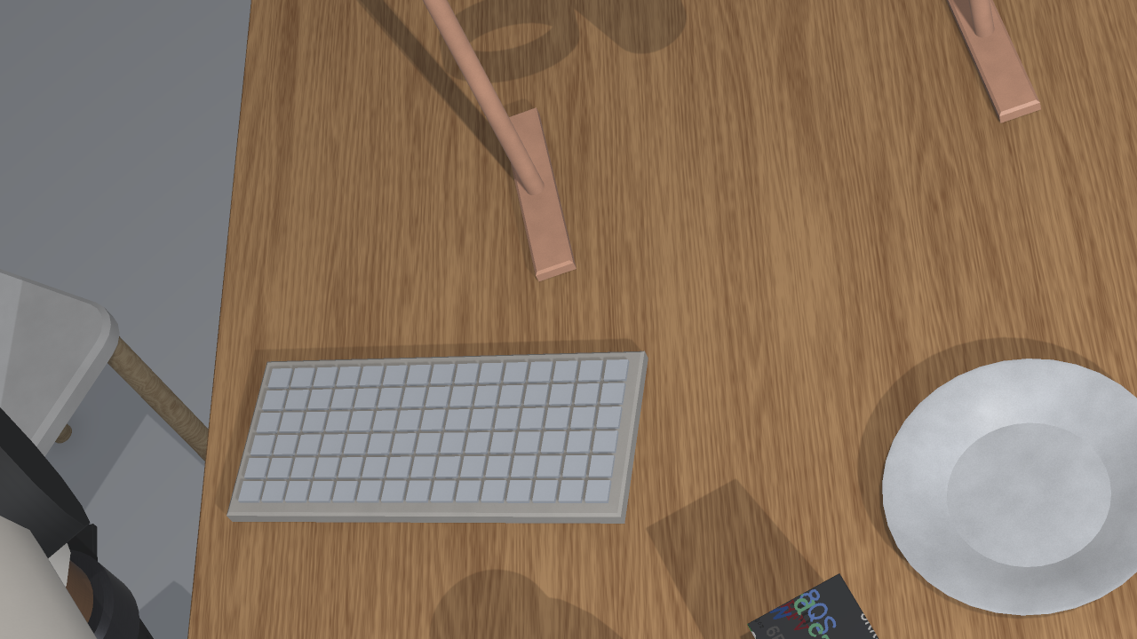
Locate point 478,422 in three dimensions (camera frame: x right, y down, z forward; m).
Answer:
(-0.064, 0.073, 1.298)

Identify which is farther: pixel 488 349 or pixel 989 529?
pixel 488 349

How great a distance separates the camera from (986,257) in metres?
1.26

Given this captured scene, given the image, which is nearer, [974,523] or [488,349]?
[974,523]

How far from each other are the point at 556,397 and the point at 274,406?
223 millimetres

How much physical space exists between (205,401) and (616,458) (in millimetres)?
1227

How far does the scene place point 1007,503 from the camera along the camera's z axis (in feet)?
3.80

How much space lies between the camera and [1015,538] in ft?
3.75

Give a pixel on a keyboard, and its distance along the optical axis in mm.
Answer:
(443,439), 1299 mm

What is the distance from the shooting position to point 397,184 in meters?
1.46

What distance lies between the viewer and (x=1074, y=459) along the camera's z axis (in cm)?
116.1

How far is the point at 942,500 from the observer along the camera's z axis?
1.17 m

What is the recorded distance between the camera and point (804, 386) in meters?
1.25

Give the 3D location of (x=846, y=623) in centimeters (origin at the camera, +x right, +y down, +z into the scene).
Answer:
(16.3, 17.8, 106.7)

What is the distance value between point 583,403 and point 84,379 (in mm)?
755

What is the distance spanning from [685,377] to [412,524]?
219 millimetres

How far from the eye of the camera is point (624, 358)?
4.242ft
